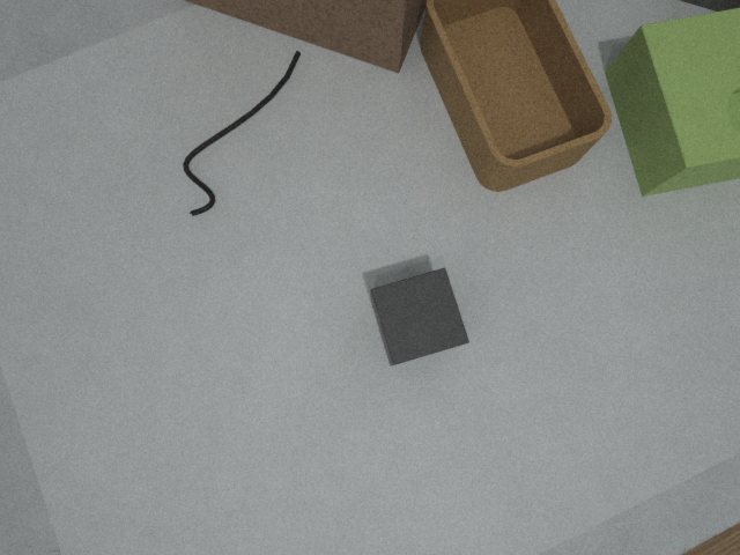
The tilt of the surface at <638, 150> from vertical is 0 degrees.
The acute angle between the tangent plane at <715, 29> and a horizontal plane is 0 degrees.
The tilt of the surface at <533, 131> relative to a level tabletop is 0 degrees.
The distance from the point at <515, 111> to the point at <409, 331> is 15 centimeters.
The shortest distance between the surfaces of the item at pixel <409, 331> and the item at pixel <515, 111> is 6 centimeters.
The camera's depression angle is 80 degrees.
